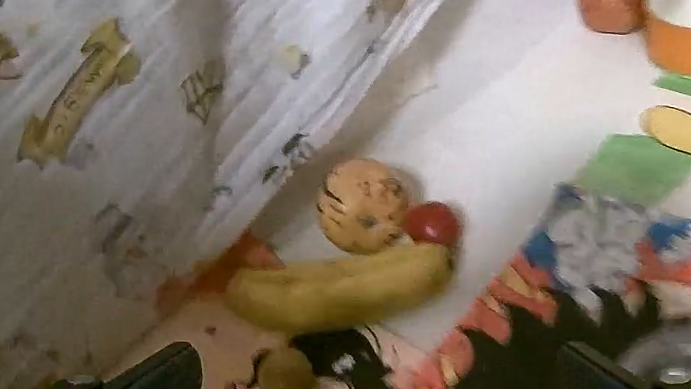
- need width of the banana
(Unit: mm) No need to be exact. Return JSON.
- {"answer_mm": 34}
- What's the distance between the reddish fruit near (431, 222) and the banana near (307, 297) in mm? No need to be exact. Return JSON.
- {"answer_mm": 74}
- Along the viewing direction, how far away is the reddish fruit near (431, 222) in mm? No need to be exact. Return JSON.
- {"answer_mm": 287}
